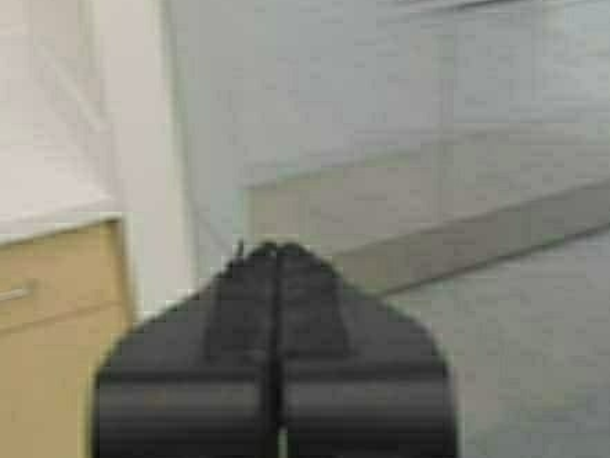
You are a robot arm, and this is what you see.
Prompt: What depth does the camera see the spot at pixel (176, 159) at? (Unit: m) Use a full sentence.
Response: Relative to the camera, the spot at pixel (176, 159) sits at a depth of 1.15 m.

Prompt: Which has the lower depth value, the spot at pixel (10, 8) or the spot at pixel (161, 285)? Use a full sentence.
Response: Of the spot at pixel (10, 8) and the spot at pixel (161, 285), the shallower in depth is the spot at pixel (161, 285).

Prompt: How far apart, point to point, are the spot at pixel (176, 159) and the spot at pixel (64, 346)? (Unit: m) Use a full sentence.
Response: The real-world distance between the spot at pixel (176, 159) and the spot at pixel (64, 346) is approximately 0.33 m.

Prompt: I need the actual distance from the spot at pixel (115, 151) to the spot at pixel (126, 253), not the on-screen one. (Unit: m) Use a full sentence.
Response: In the real scene, the spot at pixel (115, 151) and the spot at pixel (126, 253) are separated by 0.16 m, point to point.

Prompt: At what distance from the camera does the spot at pixel (64, 346) appear? (Unit: m) Use a full sentence.
Response: The depth of the spot at pixel (64, 346) is 1.26 m.

Prompt: camera to the spot at pixel (126, 253) distance pls
(Unit: m) Use a full sentence.
Response: The spot at pixel (126, 253) appears at a camera distance of 1.21 m.

Prompt: Find the distance between the spot at pixel (115, 151) and the camera. (Unit: m) Use a full sentence.
Response: From the lens, the spot at pixel (115, 151) is about 1.13 m away.

Prompt: What distance is the spot at pixel (6, 249) from the camera at? (Unit: m) Use a full sentence.
Response: In camera coordinates, the spot at pixel (6, 249) has a depth of 1.17 m.

